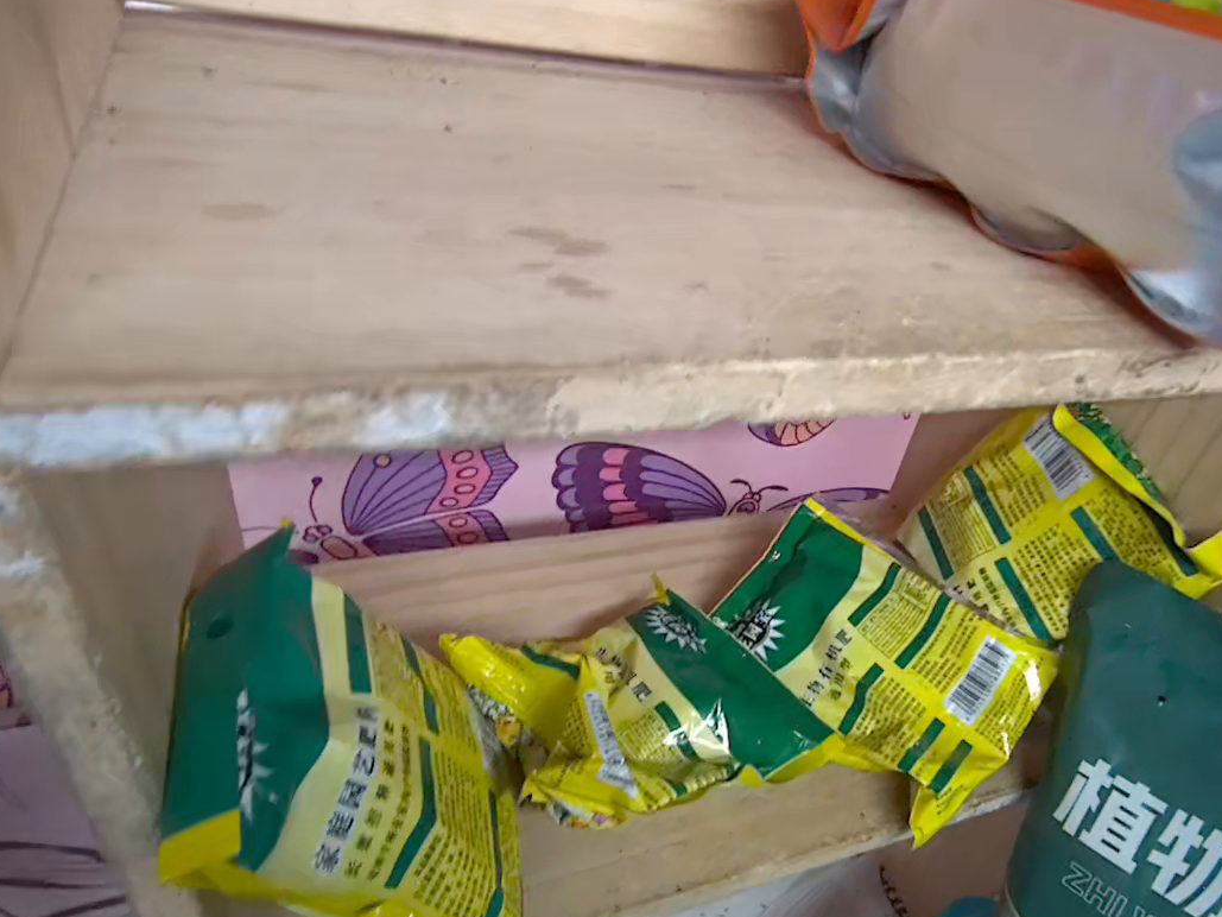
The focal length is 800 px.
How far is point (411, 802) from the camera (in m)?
0.231
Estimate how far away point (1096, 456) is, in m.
0.350
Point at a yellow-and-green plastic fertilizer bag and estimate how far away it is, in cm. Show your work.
Location: (926, 684)
Endpoints: (758, 563), (1005, 762)
Apparent size = √((1005 - 758)² + (762 - 563)²) = 317 px
Physical size ≈ 14.1 cm
Distance = focal length × physical size / apparent size = 800 × 14.1 / 317 = 35.6 cm
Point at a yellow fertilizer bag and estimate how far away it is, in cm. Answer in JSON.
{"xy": [341, 798], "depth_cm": 21.1}
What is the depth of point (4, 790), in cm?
49.7
